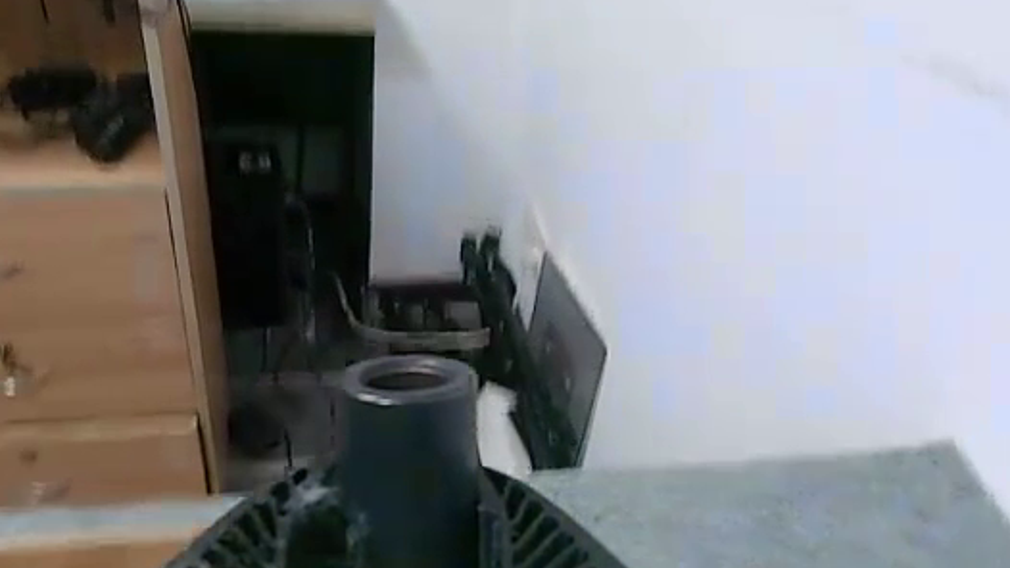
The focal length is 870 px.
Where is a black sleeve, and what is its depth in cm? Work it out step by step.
Pixel: (413, 461)
Edges: (342, 499), (479, 499)
Size in the image = 479 − 342 = 137 px
True size ≈ 1.9 cm
Distance = focal length × true size / size in the image = 870 × 1.9 / 137 = 12.1 cm
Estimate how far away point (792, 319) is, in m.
0.73
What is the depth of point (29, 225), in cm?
107.0
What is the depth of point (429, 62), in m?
1.44
